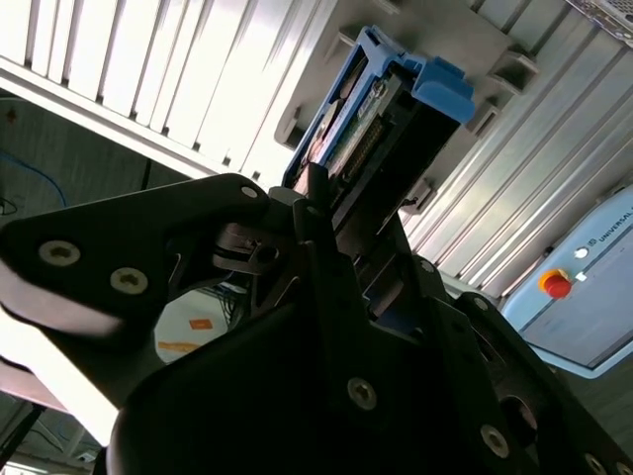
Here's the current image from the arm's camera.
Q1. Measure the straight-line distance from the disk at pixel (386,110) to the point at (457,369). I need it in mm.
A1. 86 mm

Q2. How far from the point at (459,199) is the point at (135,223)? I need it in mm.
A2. 467 mm

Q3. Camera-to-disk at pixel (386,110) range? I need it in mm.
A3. 131 mm

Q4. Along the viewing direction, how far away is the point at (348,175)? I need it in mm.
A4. 141 mm

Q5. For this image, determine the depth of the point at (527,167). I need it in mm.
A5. 467 mm

